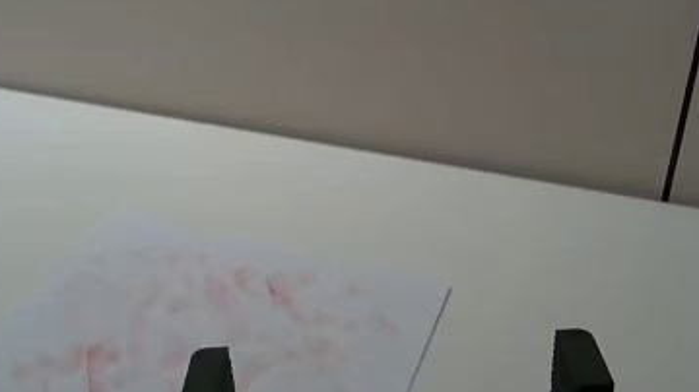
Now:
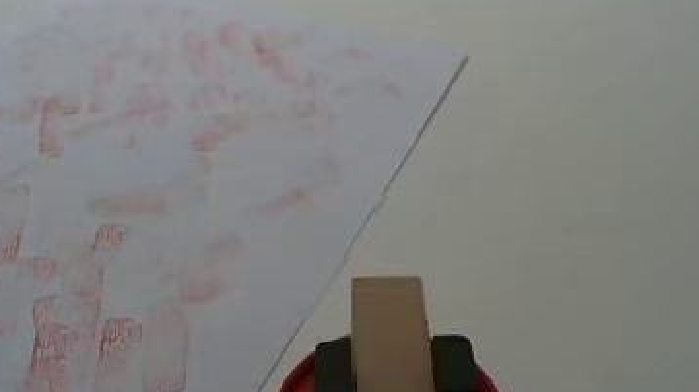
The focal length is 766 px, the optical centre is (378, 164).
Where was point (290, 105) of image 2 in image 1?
[303, 343]
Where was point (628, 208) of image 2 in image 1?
out of view
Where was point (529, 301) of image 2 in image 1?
out of view
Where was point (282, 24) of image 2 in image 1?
[287, 264]
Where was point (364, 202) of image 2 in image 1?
out of view
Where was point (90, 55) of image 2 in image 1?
[123, 302]
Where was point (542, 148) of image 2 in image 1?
[522, 371]
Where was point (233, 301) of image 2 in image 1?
out of view
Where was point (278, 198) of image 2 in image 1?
out of view
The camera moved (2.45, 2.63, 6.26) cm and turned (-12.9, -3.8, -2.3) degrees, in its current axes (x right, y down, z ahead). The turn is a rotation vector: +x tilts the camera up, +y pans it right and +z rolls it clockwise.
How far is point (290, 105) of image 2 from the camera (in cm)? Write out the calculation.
Match in image 1: (303, 343)
Lens distortion: small
Without the rotation = (303, 343) rotated by (12.9, 3.8, 2.3) degrees = (352, 165)
Shift in x = 352 - 290 = 62 px
Pixels from centre = 352 - 378 = -26 px
Depth = (focal length * move right - pixels from centre * move ahead) / shift = (766 * 2.45 - (-26) * 6.26) / 62 = (1876.7 - (-162.76)) / 62 = 2039.46 / 62 = 32.9 cm
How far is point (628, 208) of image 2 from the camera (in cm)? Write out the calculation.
Match in image 1: out of view, so can't triangulate
Depth by eye ≈ 28.9 cm
